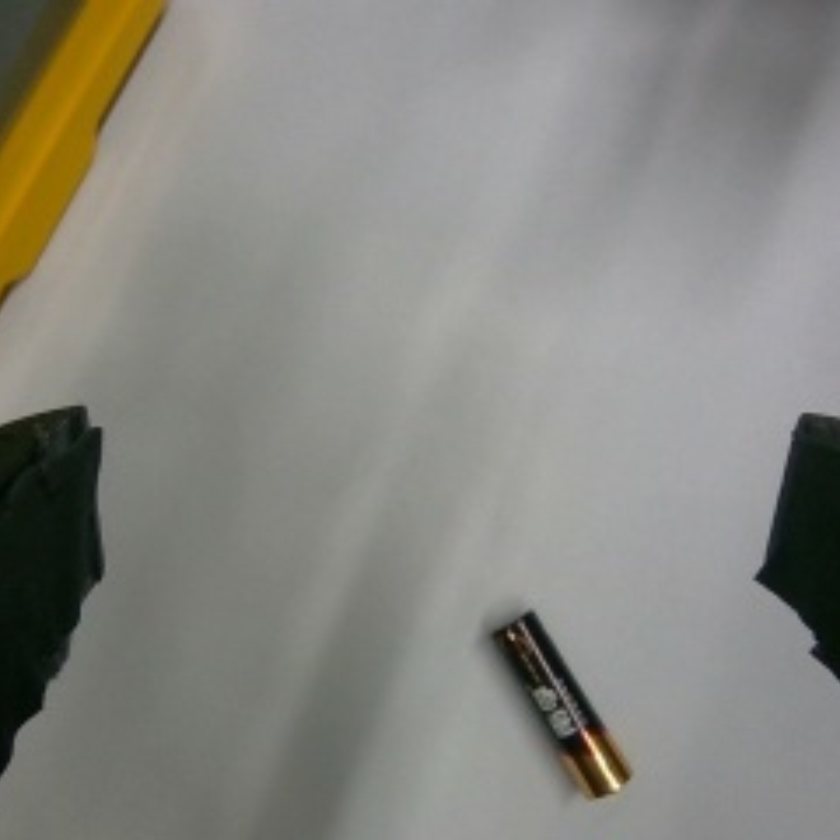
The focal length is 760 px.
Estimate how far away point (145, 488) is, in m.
0.230
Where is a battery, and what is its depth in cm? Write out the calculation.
Position in the image: (565, 701)
Opposite edges: (515, 622), (611, 793)
Size in pixels = sqrt((611 - 515)^2 + (793 - 622)^2) = 196 px
Actual size ≈ 4.8 cm
Depth = focal length * actual size / size in pixels = 760 * 4.8 / 196 = 18.6 cm
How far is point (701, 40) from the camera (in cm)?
27.1
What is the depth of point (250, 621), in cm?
21.9
